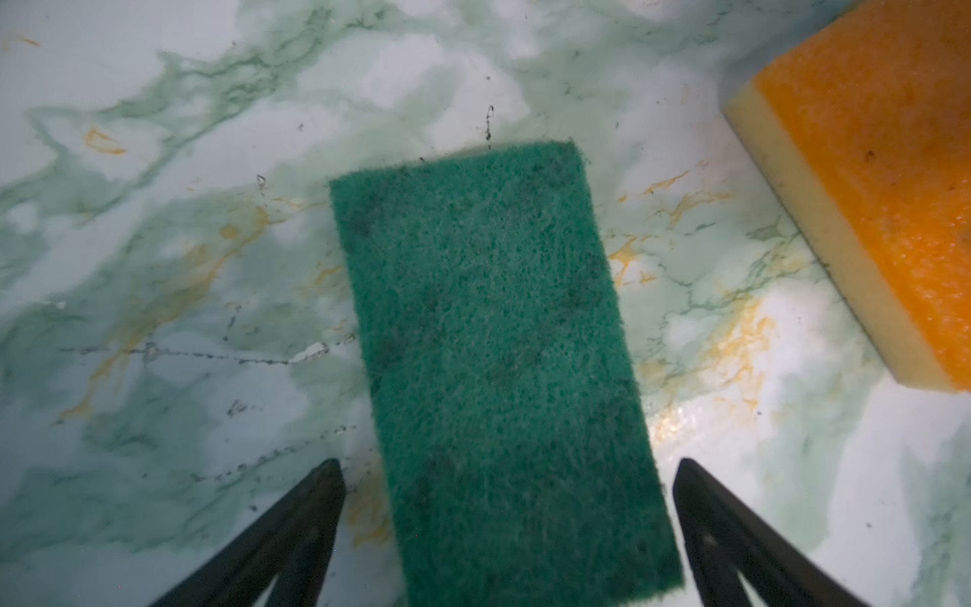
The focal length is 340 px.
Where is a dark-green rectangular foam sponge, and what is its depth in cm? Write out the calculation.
Location: (531, 515)
Opposite edges: (373, 409), (629, 361)
Span in pixels = sqrt((629 - 373)**2 + (409 - 361)**2) = 260 px
True span ~ 6.8 cm
Depth = focal length * true span / span in pixels = 340 * 6.8 / 260 = 8.9 cm
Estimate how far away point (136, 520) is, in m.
0.092
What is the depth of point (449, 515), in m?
0.083
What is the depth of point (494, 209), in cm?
9.4
